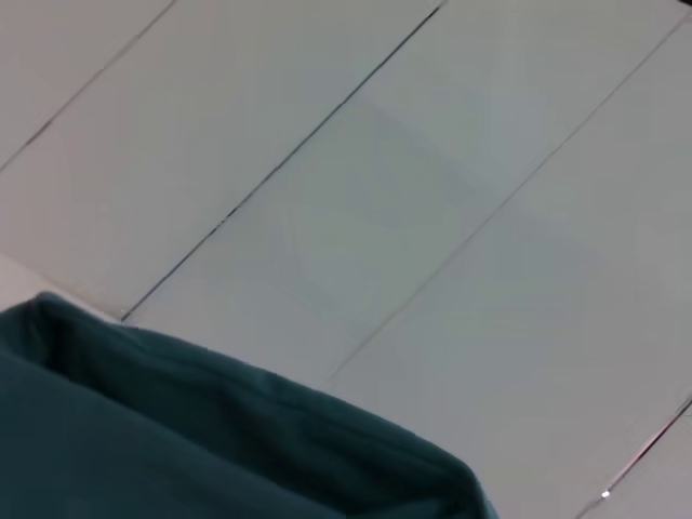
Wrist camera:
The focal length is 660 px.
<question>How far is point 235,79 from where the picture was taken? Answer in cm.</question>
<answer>109.1 centimetres.</answer>
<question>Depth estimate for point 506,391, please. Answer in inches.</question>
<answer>36.9 inches.</answer>
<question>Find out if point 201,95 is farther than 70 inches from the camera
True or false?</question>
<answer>False.</answer>
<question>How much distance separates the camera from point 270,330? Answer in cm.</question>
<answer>113.4 centimetres.</answer>
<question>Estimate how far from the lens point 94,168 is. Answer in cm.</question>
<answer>102.2 centimetres.</answer>
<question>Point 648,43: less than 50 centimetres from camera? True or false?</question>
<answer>False.</answer>
